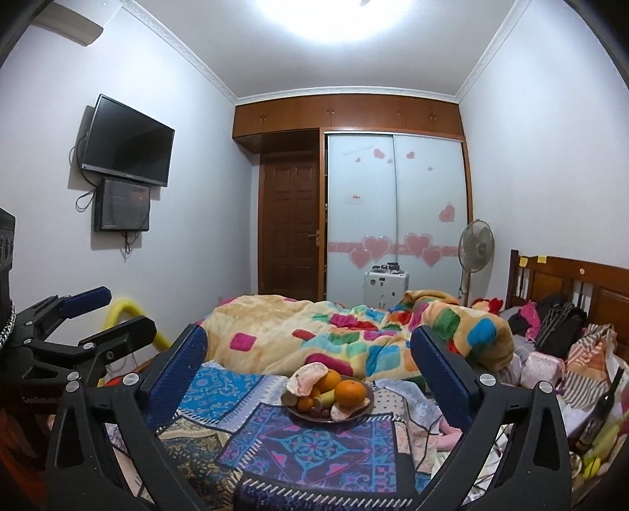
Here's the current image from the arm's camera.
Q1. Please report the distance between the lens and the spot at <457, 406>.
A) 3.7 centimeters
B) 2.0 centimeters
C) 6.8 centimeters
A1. C

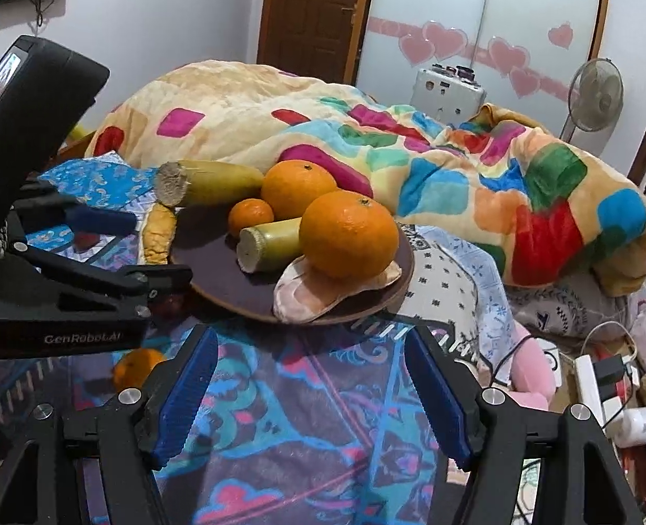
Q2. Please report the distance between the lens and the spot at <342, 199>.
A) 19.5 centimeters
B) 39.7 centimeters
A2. A

